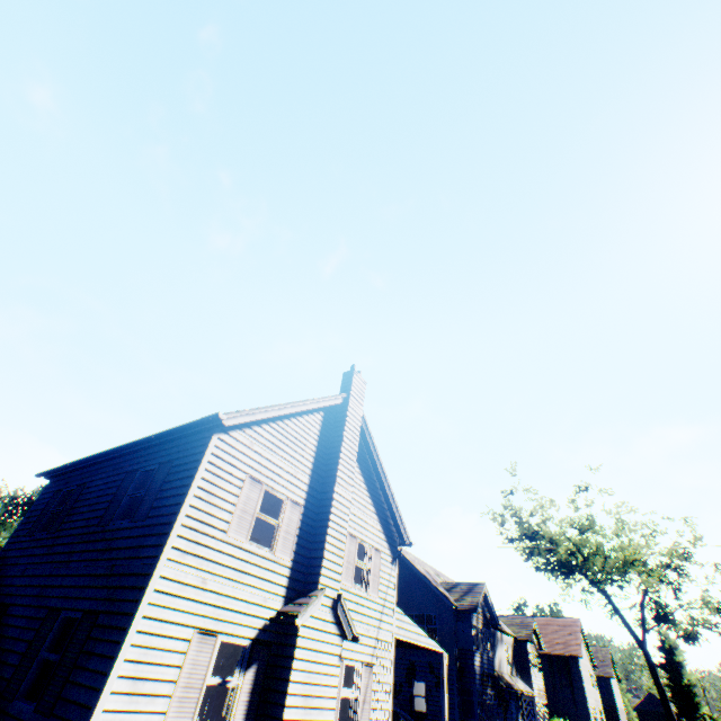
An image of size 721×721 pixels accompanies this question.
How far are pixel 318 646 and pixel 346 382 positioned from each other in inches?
349

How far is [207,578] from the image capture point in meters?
8.34

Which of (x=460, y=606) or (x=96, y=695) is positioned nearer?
(x=96, y=695)

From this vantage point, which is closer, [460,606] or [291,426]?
[291,426]

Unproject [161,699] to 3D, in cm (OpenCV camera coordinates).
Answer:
(-382, 650, 693)

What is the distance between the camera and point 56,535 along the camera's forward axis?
1105 cm

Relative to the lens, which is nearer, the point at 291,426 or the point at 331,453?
the point at 291,426

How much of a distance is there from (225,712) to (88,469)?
9.25 metres

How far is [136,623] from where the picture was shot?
6.93 meters

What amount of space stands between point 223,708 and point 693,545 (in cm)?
4006

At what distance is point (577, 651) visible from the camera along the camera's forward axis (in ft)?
137

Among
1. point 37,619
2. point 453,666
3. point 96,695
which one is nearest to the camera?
point 96,695

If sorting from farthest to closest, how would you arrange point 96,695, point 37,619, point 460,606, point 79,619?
1. point 460,606
2. point 37,619
3. point 79,619
4. point 96,695

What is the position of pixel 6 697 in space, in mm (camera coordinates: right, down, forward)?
(-7440, 7085, 7570)

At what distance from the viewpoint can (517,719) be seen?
30297 mm

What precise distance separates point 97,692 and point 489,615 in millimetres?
30240

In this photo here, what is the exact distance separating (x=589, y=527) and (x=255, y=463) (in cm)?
2992

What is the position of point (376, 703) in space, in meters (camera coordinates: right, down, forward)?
(0.53, 11.23, 11.80)

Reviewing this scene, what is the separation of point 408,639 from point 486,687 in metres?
16.3

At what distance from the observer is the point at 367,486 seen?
49.3 ft

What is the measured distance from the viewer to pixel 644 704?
178 ft

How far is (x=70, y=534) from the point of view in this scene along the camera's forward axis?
10.6 meters

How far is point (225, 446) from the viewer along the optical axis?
9.77 meters
